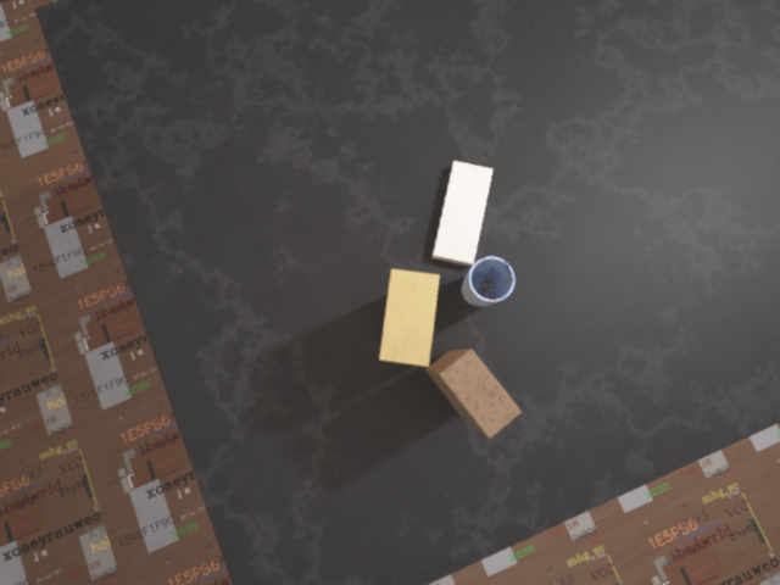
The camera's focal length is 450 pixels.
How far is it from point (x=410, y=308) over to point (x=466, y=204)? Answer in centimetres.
19.6
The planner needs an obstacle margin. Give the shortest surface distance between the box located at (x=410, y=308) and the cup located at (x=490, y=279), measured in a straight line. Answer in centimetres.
3.7
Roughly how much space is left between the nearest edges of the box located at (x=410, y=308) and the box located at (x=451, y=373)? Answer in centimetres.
0.9
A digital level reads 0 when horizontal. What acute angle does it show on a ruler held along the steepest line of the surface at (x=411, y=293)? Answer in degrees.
0
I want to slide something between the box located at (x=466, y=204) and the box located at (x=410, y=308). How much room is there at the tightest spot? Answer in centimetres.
4.6
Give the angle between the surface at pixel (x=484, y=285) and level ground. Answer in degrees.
1
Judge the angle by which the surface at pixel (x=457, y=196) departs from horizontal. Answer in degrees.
0
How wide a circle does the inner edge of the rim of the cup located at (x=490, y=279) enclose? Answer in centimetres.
4.1
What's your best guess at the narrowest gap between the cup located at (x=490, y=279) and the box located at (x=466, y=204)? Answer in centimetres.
0.7
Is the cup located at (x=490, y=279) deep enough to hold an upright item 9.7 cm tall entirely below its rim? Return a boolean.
False
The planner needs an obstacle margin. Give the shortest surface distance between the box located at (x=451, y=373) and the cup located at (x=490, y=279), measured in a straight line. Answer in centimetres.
5.6
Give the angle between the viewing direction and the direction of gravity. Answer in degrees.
8
